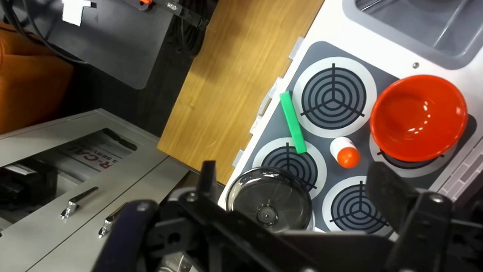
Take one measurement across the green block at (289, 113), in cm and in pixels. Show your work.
True span ≈ 9.1 cm
Opposite edges: (283, 92), (302, 153)
Span in pixels = √((302 − 283)² + (153 − 92)²) = 64 px
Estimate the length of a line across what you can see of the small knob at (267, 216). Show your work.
True span ≈ 2.7 cm
Opposite edges: (260, 209), (274, 223)
Span in pixels = √((274 − 260)² + (223 − 209)²) = 20 px
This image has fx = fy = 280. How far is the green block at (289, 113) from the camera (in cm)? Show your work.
Depth = focal length × true span ÷ span in pixels = 280 × 9.1 ÷ 64 = 39.8 cm
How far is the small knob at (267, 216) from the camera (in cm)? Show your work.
Depth = focal length × true span ÷ span in pixels = 280 × 2.7 ÷ 20 = 37.8 cm
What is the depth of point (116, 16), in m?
0.52
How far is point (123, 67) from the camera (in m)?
0.54
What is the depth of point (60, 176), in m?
0.93
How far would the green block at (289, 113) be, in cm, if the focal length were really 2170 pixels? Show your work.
Depth = focal length × true span ÷ span in pixels = 2170 × 9.1 ÷ 64 = 308.5 cm
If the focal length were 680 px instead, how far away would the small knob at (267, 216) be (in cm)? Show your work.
Depth = focal length × true span ÷ span in pixels = 680 × 2.7 ÷ 20 = 91.8 cm
